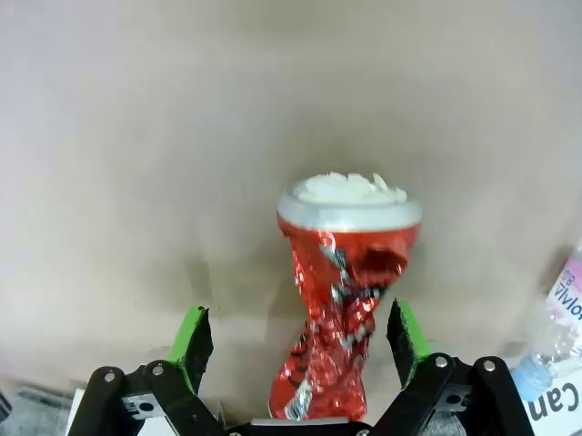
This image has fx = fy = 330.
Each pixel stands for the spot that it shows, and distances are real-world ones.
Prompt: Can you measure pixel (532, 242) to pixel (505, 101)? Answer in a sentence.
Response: The distance is about 85 mm.

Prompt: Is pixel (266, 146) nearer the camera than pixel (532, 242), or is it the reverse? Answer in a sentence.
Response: Pixel (266, 146) is closer to the camera.

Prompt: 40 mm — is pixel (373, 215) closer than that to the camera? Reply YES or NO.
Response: NO.

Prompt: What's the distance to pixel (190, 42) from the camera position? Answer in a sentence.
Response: That's 111 mm.

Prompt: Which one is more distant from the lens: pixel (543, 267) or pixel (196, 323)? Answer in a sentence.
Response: The farther one is pixel (543, 267).

